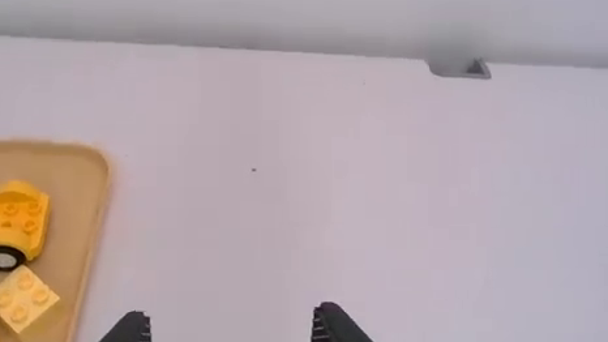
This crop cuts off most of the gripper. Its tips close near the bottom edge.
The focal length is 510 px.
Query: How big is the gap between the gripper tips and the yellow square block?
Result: 10.5 inches.
